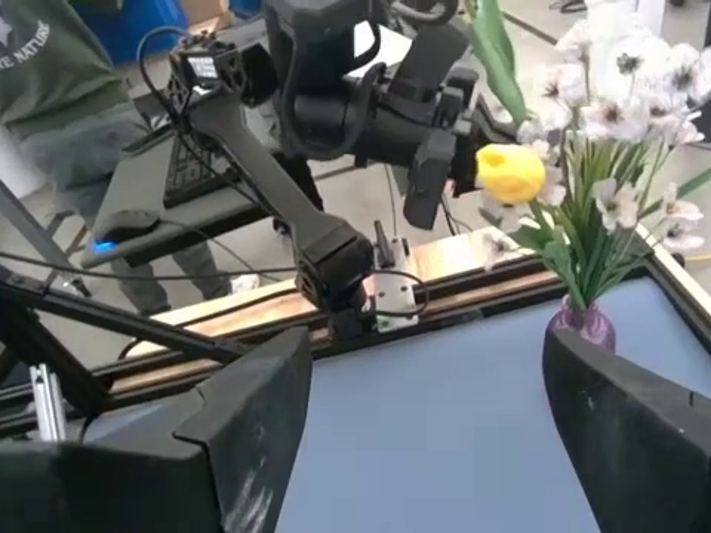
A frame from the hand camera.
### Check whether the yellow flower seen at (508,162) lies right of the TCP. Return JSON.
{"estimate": true}

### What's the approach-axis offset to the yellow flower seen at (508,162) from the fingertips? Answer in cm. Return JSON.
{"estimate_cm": 17.7}

